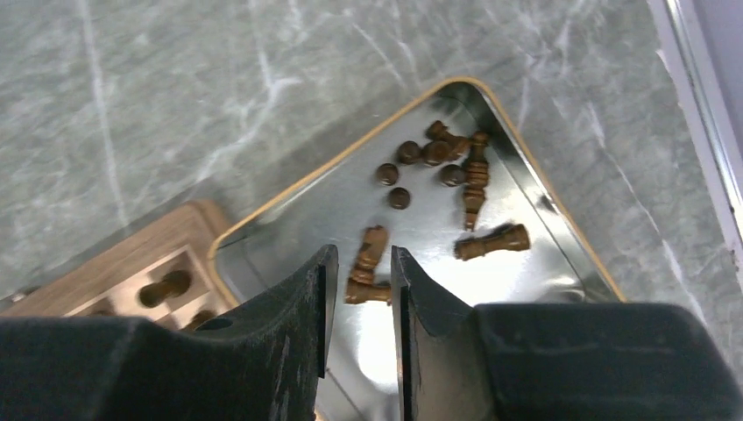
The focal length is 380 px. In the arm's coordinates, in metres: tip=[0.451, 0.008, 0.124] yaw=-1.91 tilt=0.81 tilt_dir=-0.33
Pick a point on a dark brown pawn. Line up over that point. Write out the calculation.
Dark brown pawn: at (398, 197)
Spot straight below the gripper: (373, 228)
Error right in the image ~ 0.016 m
Error up in the image ~ 0.020 m
Image right, in the arm's axes = (cos(yaw), sin(yaw)) = (cos(-1.91), sin(-1.91)) = (-0.333, -0.943)
Image up, in the arm's axes = (-sin(yaw), cos(yaw)) = (0.943, -0.333)
Move = error right * image right + error up * image up = 0.016 * (-0.333, -0.943) + 0.020 * (0.943, -0.333) = (0.014, -0.022) m
New position = tip + move = (0.451, 0.008) + (0.014, -0.022) = (0.465, -0.014) m
Length of the move = sqrt(0.014**2 + (-0.022)**2) = 0.026 m
Already lined up (within 0.02 m)? 0.026 >= 0.02, so no
